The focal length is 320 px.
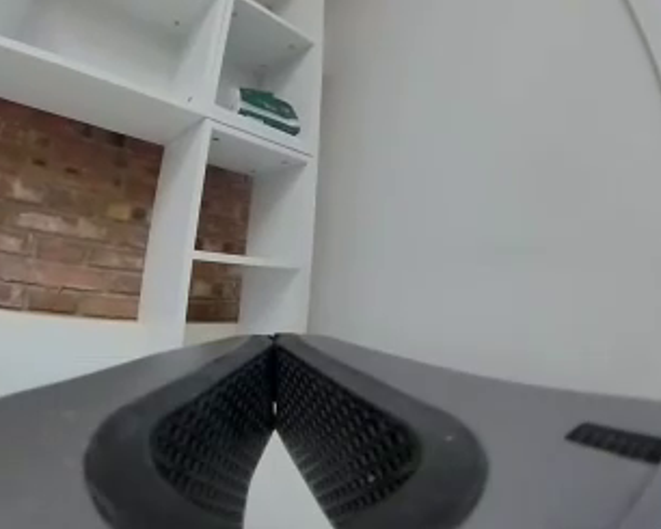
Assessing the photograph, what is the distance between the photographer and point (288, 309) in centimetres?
75.7

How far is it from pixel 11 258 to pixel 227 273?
560 mm

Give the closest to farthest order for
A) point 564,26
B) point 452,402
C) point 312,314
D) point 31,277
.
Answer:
point 452,402, point 31,277, point 564,26, point 312,314

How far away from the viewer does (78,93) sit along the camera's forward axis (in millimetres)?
417

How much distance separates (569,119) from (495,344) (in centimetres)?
55.1

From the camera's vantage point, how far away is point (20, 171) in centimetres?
50.0

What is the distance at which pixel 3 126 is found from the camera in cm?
45.0

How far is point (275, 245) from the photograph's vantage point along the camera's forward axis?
799 millimetres

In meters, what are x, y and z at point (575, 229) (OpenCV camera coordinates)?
(0.546, -0.046, 0.667)

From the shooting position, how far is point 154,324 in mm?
600

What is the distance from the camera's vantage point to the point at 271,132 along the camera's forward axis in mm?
640

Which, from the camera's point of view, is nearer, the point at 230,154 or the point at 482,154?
the point at 230,154

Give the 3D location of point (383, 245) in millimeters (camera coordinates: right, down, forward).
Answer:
(159, -55, 998)

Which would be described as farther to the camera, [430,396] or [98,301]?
[98,301]

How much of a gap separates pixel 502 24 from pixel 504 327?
2.634 ft

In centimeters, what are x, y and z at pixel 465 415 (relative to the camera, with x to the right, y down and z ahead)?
(2.9, 3.4, 7.2)

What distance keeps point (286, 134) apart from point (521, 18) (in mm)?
744

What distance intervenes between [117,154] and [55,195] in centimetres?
18.3

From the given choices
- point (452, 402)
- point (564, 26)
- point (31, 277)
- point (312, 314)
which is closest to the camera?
point (452, 402)

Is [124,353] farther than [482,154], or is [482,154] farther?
[482,154]

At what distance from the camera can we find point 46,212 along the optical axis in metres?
0.560

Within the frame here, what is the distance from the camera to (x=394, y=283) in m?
0.974

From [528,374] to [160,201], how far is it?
91.1cm
